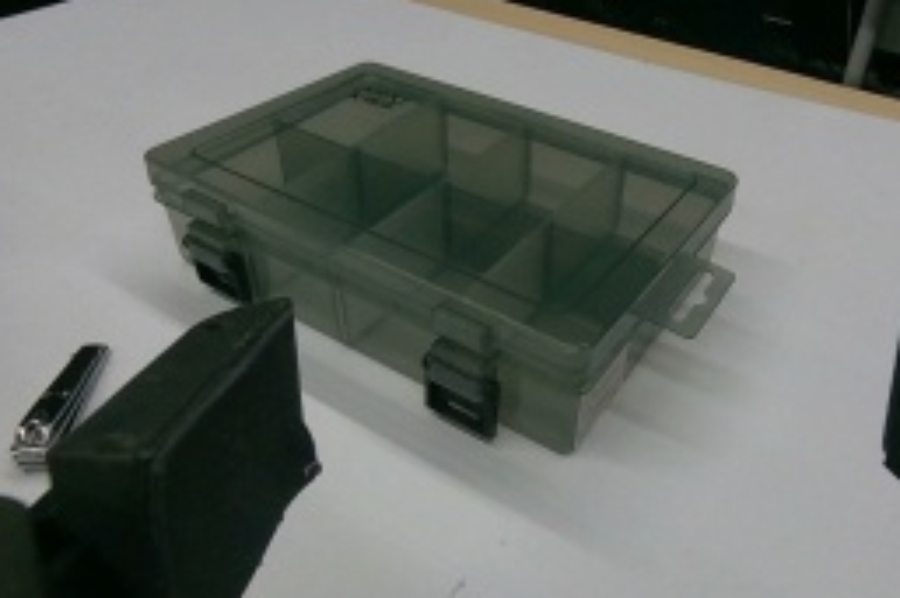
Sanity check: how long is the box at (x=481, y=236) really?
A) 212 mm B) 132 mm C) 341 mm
A

